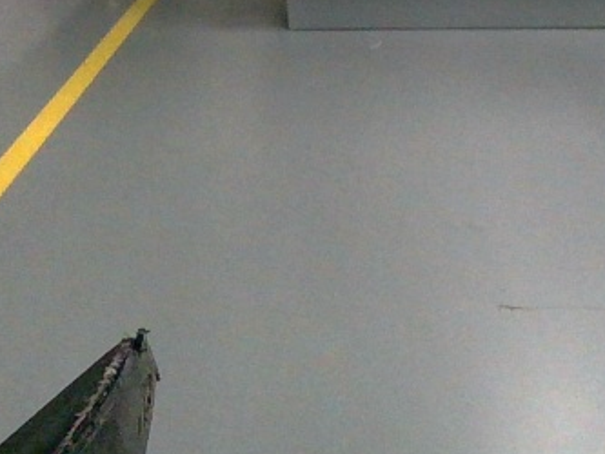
### Answer this for the image: the surface at <28, 187> closer to the camera than the surface at <109, 325>?
A. Yes
B. No
B

### Answer this for the image: the surface at <576, 444> closer to the camera than the surface at <109, 413>?
A. Yes
B. No
B

### Please report the distance between the lens and the surface at <97, 440>.
A. 18.2 cm
B. 37.9 cm
C. 8.7 cm
C

### What's the 3D distance the surface at <97, 440> to the surface at <109, 325>?
A. 21.1 cm
B. 43.6 cm
C. 10.2 cm
D. 90.3 cm
D

